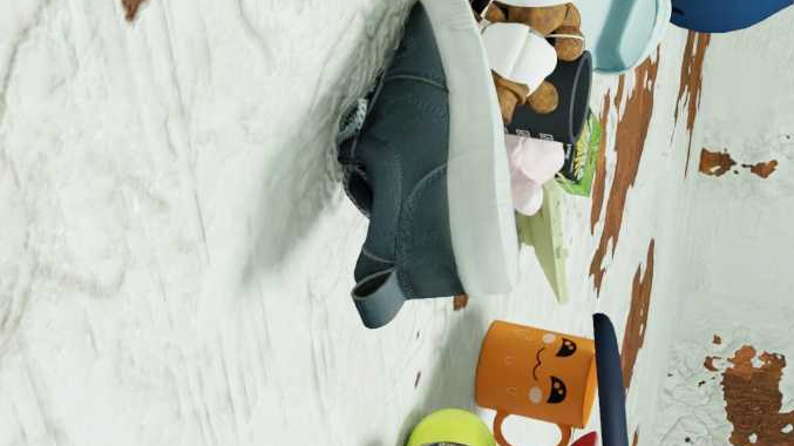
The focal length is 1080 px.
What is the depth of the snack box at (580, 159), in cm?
116.0
